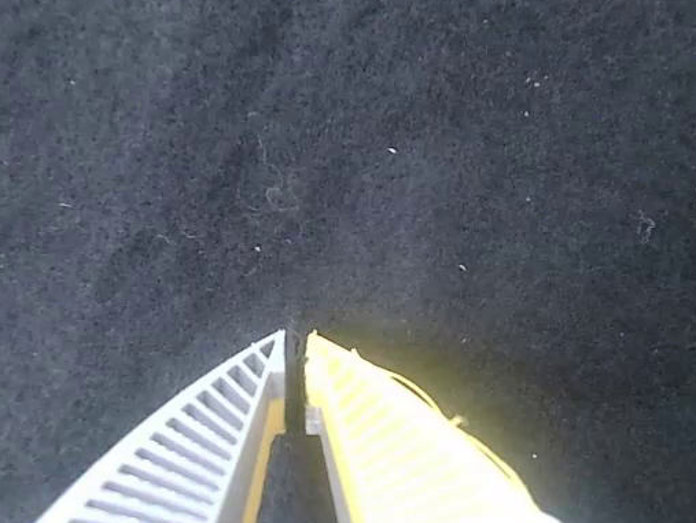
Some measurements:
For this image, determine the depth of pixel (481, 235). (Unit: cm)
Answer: The estimated depth of pixel (481, 235) from the camera is 13.4 centimetres.
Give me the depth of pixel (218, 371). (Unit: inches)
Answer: In camera coordinates, pixel (218, 371) has a depth of 4.4 inches.
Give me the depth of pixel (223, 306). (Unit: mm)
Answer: From the viewpoint of this photo, pixel (223, 306) is 136 millimetres away.
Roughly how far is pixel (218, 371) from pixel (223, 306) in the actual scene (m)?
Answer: The Euclidean distance from pixel (218, 371) to pixel (223, 306) measures 0.027 metres.
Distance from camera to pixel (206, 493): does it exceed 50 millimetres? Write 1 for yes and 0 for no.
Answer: 1
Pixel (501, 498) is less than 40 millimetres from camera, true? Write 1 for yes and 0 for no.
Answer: 0
